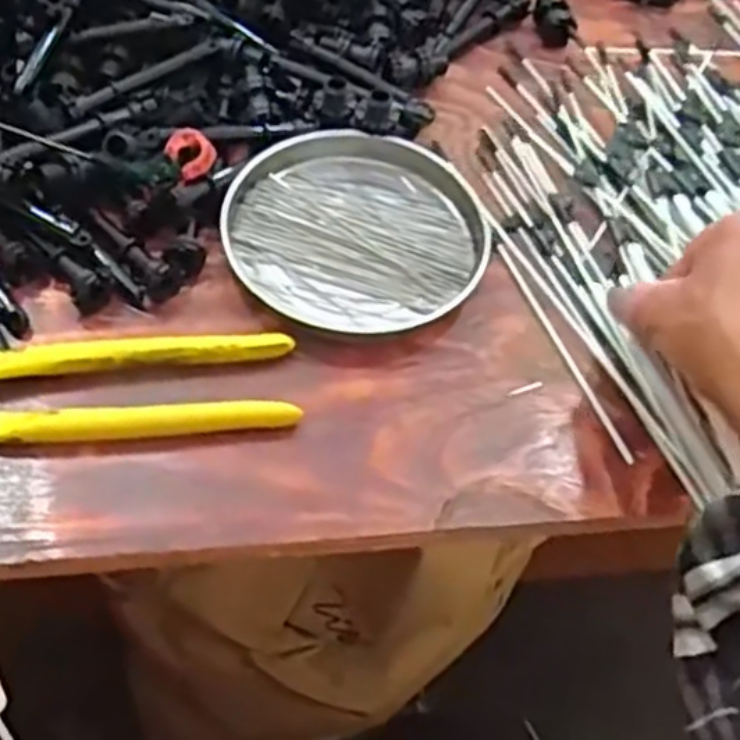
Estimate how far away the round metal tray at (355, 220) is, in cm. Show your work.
Edge pixels: (220, 232), (491, 232)
True span ≈ 14.2 cm
Span in the image = 491 - 220 = 271 px
Focal length ≈ 920 px
Distance from the camera = focal length * true span / span in the image = 920 * 14.2 / 271 = 48.2 cm
